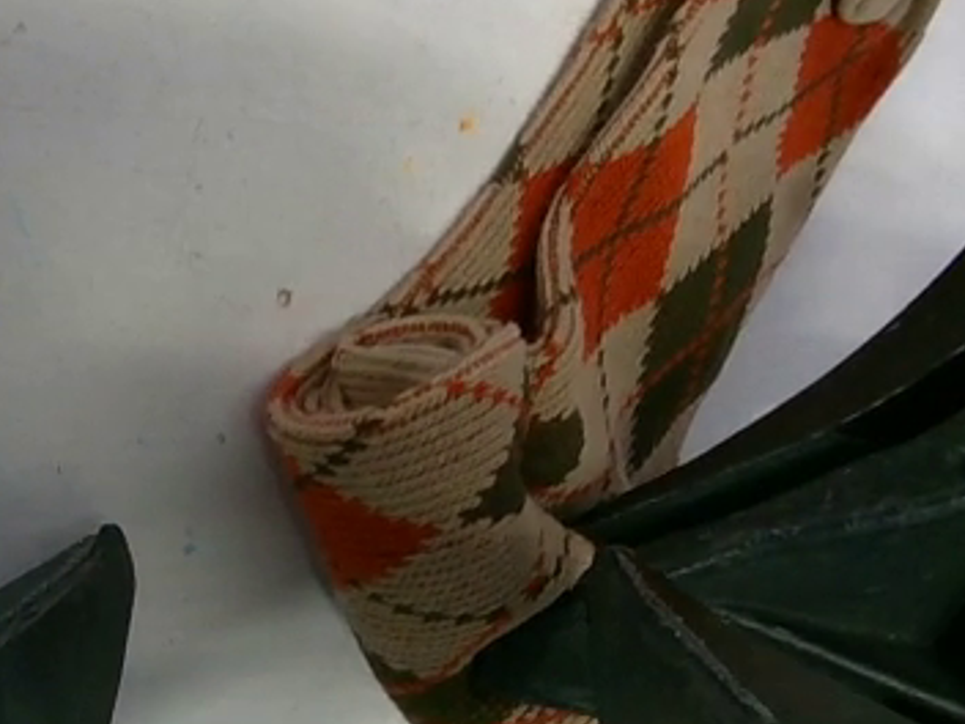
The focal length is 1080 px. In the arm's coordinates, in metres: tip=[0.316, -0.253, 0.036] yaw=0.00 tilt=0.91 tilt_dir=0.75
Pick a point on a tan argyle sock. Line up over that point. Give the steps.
Tan argyle sock: pixel (623, 212)
Where the gripper would land: (343, 558)
Offset right in the image: about 0.067 m
Offset up in the image: about 0.042 m
Image right, in the arm's axes = (cos(yaw), sin(yaw)) = (cos(0.00), sin(0.00)) = (1.000, 0.000)
Image up, in the arm's axes = (-sin(yaw), cos(yaw)) = (0.000, 1.000)
Move = offset right * image right + offset up * image up = 0.067 * (1.000, 0.000) + 0.042 * (0.000, 1.000) = (0.067, 0.042) m
New position = tip + move = (0.316, -0.253) + (0.067, 0.042) = (0.383, -0.211) m
Distance to move = sqrt(0.067^2 + 0.042^2) = 0.079 m
Already lined up (within 0.02 m)? 0.079 >= 0.02, so no
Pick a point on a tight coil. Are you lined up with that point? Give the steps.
Tight coil: pixel (431, 495)
Where the gripper would land: (343, 558)
Offset right in the image: about 0.007 m
Offset up in the image: about 0.011 m
Image right, in the arm's axes = (cos(yaw), sin(yaw)) = (cos(0.00), sin(0.00)) = (1.000, 0.000)
Image up, in the arm's axes = (-sin(yaw), cos(yaw)) = (0.000, 1.000)
Move = offset right * image right + offset up * image up = 0.007 * (1.000, 0.000) + 0.011 * (0.000, 1.000) = (0.007, 0.011) m
New position = tip + move = (0.316, -0.253) + (0.007, 0.011) = (0.323, -0.242) m
Distance to move = sqrt(0.007^2 + 0.011^2) = 0.013 m
Lined up (within 0.02 m)? 0.013 < 0.02, so yes
